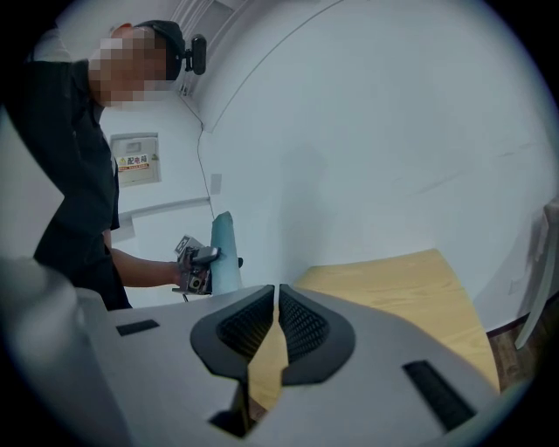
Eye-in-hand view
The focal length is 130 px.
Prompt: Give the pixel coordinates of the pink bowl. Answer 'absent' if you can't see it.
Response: absent

Prompt: what is distance of the point at column 196, row 129 to the camera
Use cm. Answer in a sentence.
Response: The scene depth at the point at column 196, row 129 is 112 cm.

